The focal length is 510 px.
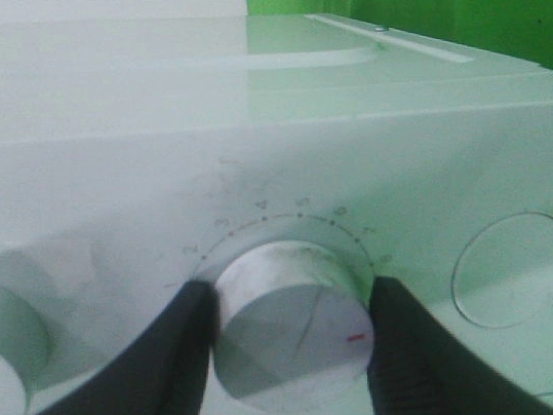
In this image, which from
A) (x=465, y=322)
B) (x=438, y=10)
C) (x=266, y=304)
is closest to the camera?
(x=266, y=304)

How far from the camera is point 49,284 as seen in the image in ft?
0.365

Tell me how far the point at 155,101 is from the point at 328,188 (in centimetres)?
4.4

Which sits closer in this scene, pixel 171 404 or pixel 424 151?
pixel 171 404

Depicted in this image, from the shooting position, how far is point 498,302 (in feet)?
0.436

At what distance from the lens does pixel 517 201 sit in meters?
0.120

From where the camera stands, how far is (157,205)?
0.105 m

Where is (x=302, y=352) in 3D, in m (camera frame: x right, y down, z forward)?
(0.005, 0.030, 0.106)

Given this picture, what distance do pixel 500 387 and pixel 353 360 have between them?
33 mm

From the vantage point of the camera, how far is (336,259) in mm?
114

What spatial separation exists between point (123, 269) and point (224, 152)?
3.4cm

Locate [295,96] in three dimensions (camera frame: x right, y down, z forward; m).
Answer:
(0.005, -0.027, 0.121)

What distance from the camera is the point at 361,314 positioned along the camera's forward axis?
10.6cm

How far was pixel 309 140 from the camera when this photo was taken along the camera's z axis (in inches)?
4.14

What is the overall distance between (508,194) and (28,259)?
106 millimetres

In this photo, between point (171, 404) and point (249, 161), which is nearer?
point (171, 404)

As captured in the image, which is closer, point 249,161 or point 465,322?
point 249,161

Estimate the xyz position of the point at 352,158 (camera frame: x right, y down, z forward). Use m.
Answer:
(0.016, -0.010, 0.108)

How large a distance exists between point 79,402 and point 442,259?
0.284ft

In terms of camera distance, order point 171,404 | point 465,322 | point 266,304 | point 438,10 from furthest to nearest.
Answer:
point 438,10, point 465,322, point 266,304, point 171,404

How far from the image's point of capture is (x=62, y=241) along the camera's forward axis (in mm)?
108

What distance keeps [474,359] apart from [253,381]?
44 millimetres

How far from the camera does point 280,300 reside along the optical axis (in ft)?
0.331
